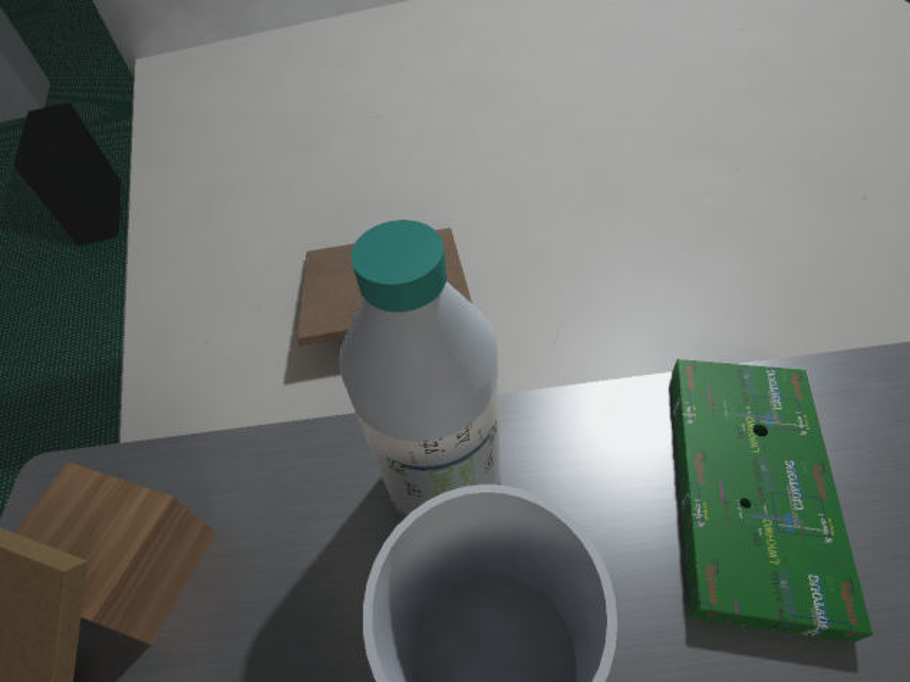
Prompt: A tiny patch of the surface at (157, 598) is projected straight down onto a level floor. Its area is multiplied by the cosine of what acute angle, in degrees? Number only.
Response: 90

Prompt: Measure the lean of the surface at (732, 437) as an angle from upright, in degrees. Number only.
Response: 90

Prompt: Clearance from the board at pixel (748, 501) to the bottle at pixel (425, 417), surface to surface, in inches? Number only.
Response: 4

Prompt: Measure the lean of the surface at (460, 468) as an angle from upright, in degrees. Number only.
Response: 0

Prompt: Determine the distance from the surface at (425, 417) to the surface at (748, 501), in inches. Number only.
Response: 7

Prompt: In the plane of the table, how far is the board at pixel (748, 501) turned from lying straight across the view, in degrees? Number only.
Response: 81

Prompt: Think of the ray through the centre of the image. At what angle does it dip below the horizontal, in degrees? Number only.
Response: 52

